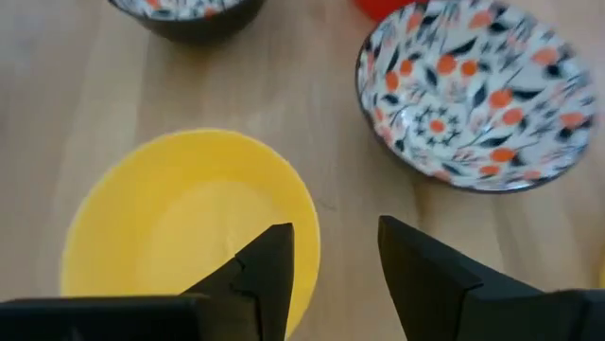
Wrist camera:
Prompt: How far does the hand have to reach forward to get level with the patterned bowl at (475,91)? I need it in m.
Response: 0.111 metres in the pointing direction.

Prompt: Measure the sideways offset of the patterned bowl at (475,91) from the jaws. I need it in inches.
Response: Looks like 4.0 inches right.

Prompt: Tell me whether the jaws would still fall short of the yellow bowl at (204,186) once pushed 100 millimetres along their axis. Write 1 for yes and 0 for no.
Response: 0

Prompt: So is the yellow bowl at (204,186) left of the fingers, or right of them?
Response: Left!

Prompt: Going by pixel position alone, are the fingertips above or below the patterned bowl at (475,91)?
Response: In the photo, the fingertips are below the patterned bowl at (475,91).

